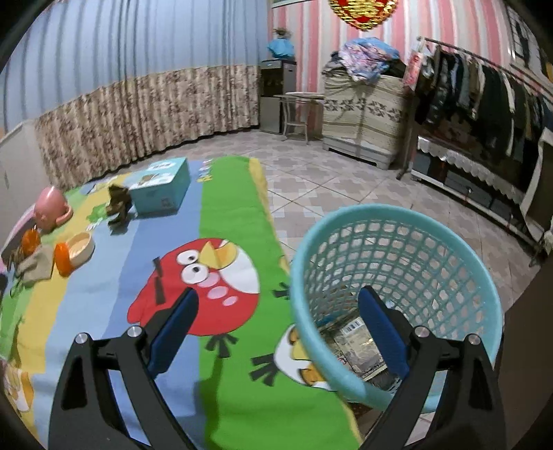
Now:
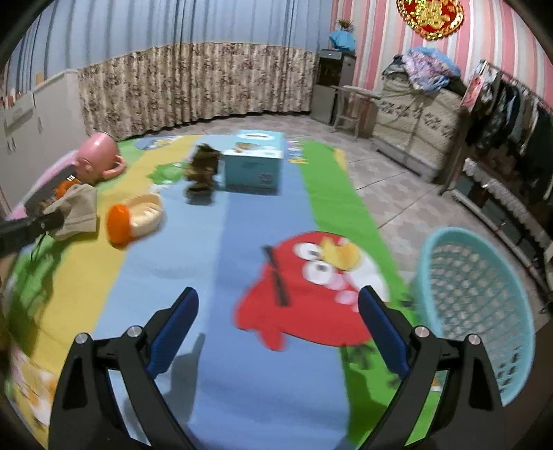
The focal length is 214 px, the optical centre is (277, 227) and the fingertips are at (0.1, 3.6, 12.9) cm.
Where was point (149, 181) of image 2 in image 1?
[88, 221]
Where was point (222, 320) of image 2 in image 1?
[120, 318]
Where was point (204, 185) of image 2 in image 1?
[118, 217]
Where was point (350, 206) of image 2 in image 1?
[241, 210]
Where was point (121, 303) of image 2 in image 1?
[65, 316]
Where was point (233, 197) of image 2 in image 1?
[142, 223]
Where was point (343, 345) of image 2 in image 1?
[207, 335]
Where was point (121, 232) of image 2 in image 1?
[63, 264]
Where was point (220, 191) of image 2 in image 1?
[135, 220]
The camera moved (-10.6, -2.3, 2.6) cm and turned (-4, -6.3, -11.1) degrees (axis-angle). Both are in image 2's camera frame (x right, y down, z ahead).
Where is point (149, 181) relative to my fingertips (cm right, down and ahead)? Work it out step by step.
Match in image 1: (88, 221)
Lens distortion: too large to triangulate
Estimated depth ≈ 27.4 cm
Right of the camera ≈ -19.1 cm
Down from the camera ≈ -6.8 cm
Offset = (right, down, depth) − fingertips = (-19.1, -6.8, 27.4) − (0.1, 3.6, 12.9) = (-19.2, -10.4, 14.5) cm
Between the fingers? no
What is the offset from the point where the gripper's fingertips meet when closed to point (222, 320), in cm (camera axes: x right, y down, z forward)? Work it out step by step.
Match in image 1: (120, 318)
Lens distortion: too large to triangulate
Estimated depth ≈ 14.6 cm
Right of the camera ≈ -4.1 cm
Down from the camera ≈ 7.0 cm
Offset = (right, down, depth) − fingertips = (-4.1, 7.0, 14.6) − (0.1, 3.6, 12.9) = (-4.2, 3.4, 1.7) cm
Between the fingers? no
